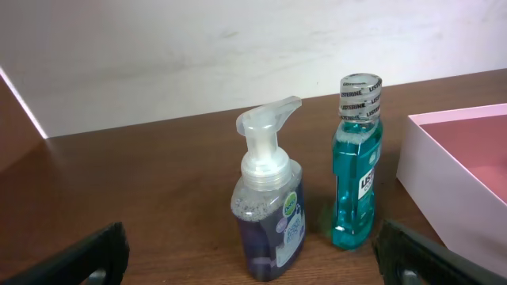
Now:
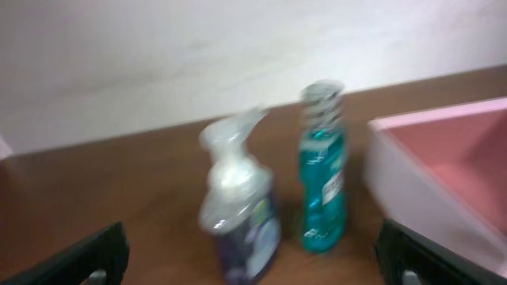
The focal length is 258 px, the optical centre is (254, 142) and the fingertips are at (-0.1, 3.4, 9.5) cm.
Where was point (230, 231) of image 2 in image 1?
[261, 220]
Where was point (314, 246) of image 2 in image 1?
[342, 242]
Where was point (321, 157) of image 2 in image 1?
[358, 150]
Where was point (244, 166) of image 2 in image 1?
[277, 156]
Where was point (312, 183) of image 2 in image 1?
[345, 177]
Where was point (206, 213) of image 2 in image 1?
[238, 200]
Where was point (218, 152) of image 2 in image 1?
[253, 139]
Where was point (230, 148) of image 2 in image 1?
[265, 136]
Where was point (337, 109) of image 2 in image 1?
[378, 101]
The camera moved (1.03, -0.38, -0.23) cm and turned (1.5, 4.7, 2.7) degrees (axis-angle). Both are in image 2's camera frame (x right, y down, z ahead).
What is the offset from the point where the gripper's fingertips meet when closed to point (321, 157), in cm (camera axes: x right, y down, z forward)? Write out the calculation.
Same point in image 1: (358, 150)
Lens distortion: small
Without the rotation = (358, 150) rotated by (-1.5, -4.7, -2.7) degrees = (335, 152)
Shift in x = 335 - 321 = 14 px
Pixels from centre = 335 - 254 = 81 px
Depth = (focal length * move right - pixels from centre * move ahead) / shift = (258 * 1.03 - 81 * (-0.23)) / 14 = (265.74 - (-18.63)) / 14 = 284.37 / 14 = 20.3 cm
Right of the camera = (x - centre x) * depth / focal length = (321 - 254) * 20.3 / 258 = 5.3 cm
Down from the camera = (y - centre y) * depth / focal length = (157 - 142) * 20.3 / 258 = 1.2 cm
From the fingertips = (right, down, depth) - fingertips = (5.3, 1.2, 20.3) - (-0.1, 3.4, 9.5) = (5.4, -2.2, 10.8) cm
Between the fingers? no
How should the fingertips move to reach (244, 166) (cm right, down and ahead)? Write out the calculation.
Same point in image 1: (277, 156)
Lens distortion: small
Without the rotation = (277, 156) rotated by (-1.5, -4.7, -2.7) degrees = (257, 162)
Shift in x = 257 - 244 = 13 px
Pixels from centre = 257 - 254 = 3 px
Depth = (focal length * move right - pixels from centre * move ahead) / shift = (258 * 1.03 - 3 * (-0.23)) / 13 = (265.74 - (-0.69)) / 13 = 266.43 / 13 = 20.5 cm
Right of the camera = (x - centre x) * depth / focal length = (244 - 254) * 20.5 / 258 = -0.8 cm
Down from the camera = (y - centre y) * depth / focal length = (166 - 142) * 20.5 / 258 = 1.9 cm
From the fingertips = (right, down, depth) - fingertips = (-0.8, 1.9, 20.5) - (-0.1, 3.4, 9.5) = (-0.7, -1.5, 11.0) cm
Between the fingers? no
